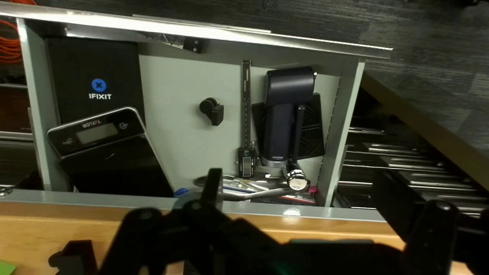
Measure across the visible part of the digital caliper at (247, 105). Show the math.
Real size ≈ 22.1 cm
Edge pixels: (247, 60), (247, 178)
Size in the image = 178 − 60 = 118 px
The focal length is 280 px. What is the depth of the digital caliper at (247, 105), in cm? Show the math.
Distance = focal length × real size ÷ size in the image = 280 × 22.1 ÷ 118 = 52.4 cm
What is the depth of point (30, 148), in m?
0.595
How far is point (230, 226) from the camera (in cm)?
9.4
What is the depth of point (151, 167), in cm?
50.6
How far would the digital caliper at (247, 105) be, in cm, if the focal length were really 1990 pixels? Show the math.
Distance = focal length × real size ÷ size in the image = 1990 × 22.1 ÷ 118 = 372.7 cm
